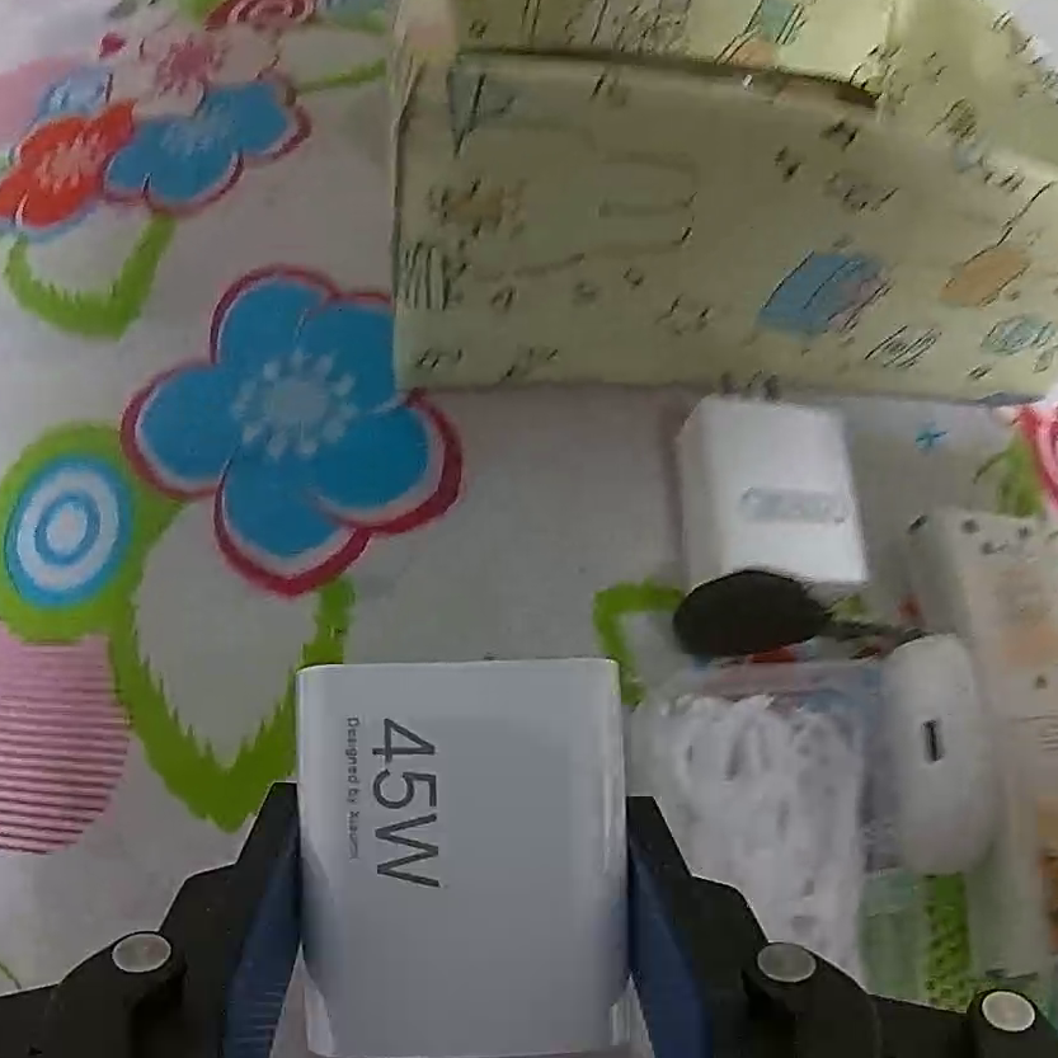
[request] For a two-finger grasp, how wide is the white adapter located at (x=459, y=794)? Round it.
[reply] 4 cm
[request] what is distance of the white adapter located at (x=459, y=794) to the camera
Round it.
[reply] 10 cm
